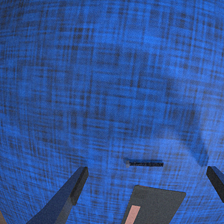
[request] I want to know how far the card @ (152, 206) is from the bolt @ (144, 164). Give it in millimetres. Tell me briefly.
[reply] The straight-line distance between the card @ (152, 206) and the bolt @ (144, 164) is 56 millimetres.
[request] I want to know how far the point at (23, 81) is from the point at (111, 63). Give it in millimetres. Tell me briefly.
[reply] The straight-line distance between the point at (23, 81) and the point at (111, 63) is 81 millimetres.
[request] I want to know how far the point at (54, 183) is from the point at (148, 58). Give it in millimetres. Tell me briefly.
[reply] The straight-line distance between the point at (54, 183) and the point at (148, 58) is 149 millimetres.
